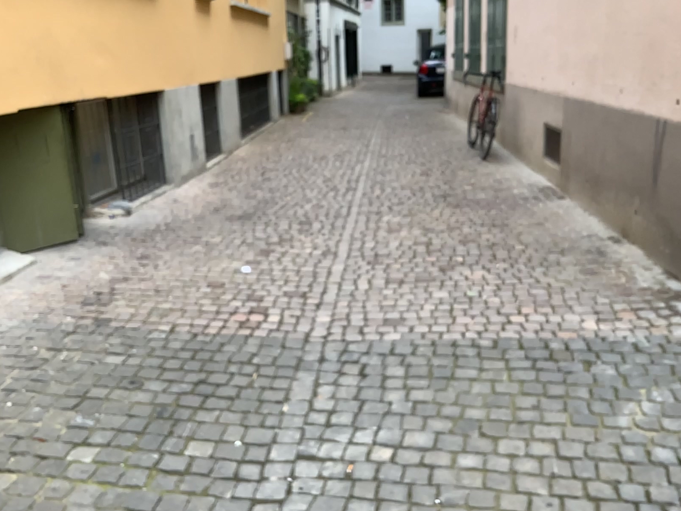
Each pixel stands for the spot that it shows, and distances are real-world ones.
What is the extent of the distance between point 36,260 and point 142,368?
2106 millimetres

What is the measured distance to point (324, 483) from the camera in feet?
7.94

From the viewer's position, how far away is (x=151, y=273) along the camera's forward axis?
4642 mm

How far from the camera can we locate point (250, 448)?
2643 mm

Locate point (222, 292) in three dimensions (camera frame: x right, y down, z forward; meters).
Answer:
(-0.74, 0.23, 4.30)

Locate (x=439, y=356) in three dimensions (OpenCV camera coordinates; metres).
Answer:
(0.48, 0.49, 3.35)

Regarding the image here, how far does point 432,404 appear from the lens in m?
2.91

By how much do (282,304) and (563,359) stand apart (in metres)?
1.65

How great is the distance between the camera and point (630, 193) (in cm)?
476

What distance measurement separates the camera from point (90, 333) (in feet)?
11.9

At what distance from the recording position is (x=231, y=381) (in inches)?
125

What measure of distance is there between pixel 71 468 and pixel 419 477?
4.11ft

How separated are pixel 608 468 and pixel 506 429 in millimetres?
407

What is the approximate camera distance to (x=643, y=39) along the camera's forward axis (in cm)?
447

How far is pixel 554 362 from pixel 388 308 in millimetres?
1085

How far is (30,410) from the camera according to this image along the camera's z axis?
2.86m

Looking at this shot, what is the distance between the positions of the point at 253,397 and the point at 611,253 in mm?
2866

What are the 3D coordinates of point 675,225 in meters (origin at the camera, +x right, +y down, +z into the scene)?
(1.96, -0.18, 4.01)
